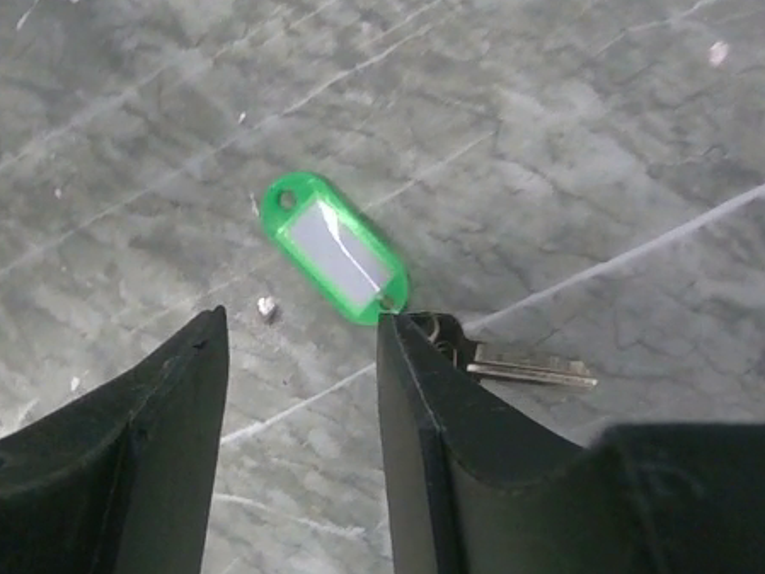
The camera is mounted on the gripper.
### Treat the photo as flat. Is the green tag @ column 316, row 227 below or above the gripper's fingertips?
above

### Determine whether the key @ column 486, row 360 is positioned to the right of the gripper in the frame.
yes

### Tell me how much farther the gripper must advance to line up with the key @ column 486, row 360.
approximately 1.8 centimetres

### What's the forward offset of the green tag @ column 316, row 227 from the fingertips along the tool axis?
approximately 4.9 centimetres

